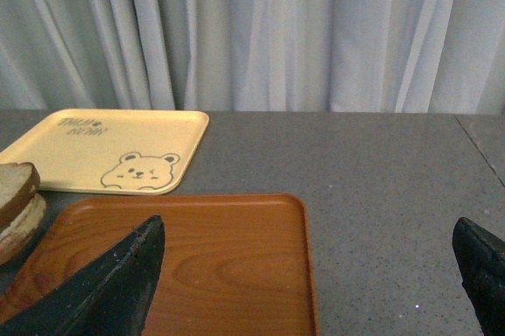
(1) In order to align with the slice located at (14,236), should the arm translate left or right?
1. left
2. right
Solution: 1
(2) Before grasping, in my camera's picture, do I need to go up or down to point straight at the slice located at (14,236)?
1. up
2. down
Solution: 2
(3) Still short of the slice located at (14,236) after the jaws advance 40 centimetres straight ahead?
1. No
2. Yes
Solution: 1
